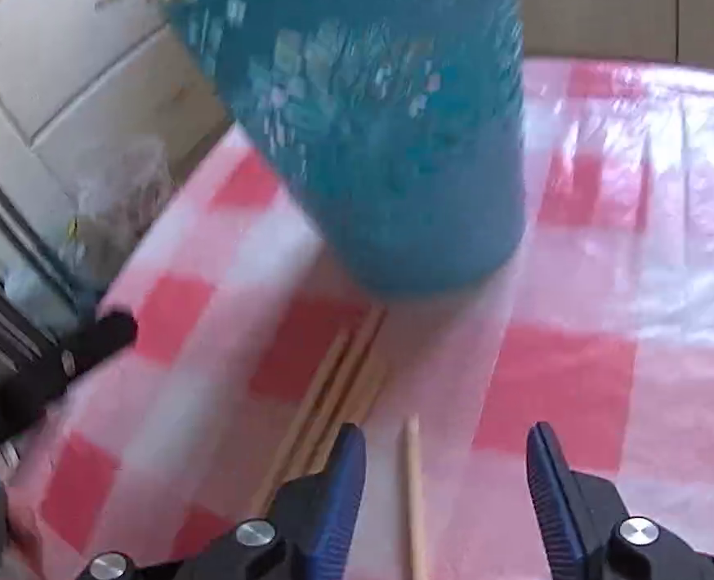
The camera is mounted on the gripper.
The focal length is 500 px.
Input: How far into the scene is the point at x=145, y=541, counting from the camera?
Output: About 7.6in from the camera.
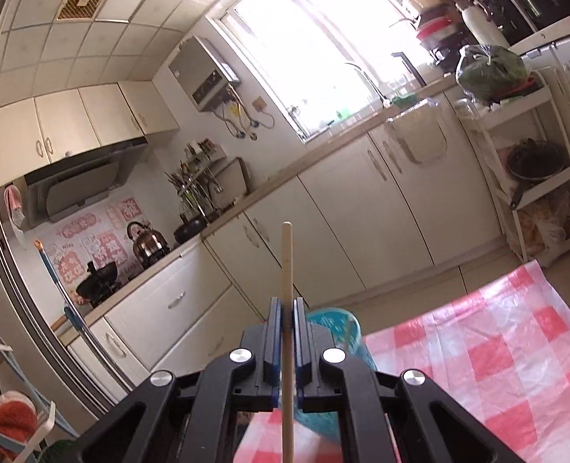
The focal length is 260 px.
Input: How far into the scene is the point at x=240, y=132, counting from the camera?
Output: About 67.7in from the camera.
